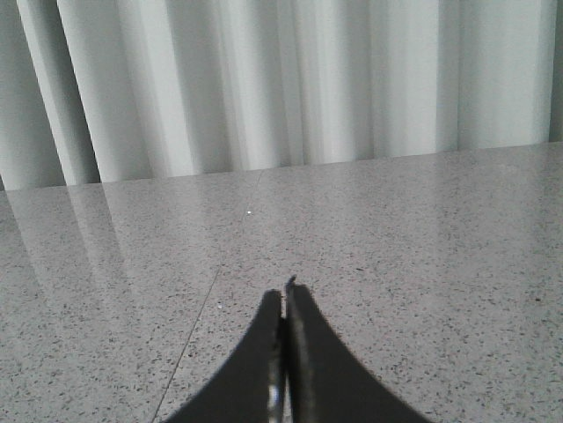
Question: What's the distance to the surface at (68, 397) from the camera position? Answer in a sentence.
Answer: Looking through the camera, the surface at (68, 397) is about 10.0 inches away.

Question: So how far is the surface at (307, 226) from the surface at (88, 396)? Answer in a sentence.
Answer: Going straight from the surface at (307, 226) to the surface at (88, 396) covers 10.3 inches.

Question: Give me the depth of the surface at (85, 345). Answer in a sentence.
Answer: The depth at the surface at (85, 345) is 11.8 inches.

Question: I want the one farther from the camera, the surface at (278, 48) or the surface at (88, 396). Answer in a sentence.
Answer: From the camera's viewpoint, the farther of the surface at (278, 48) and the surface at (88, 396) is the surface at (278, 48).

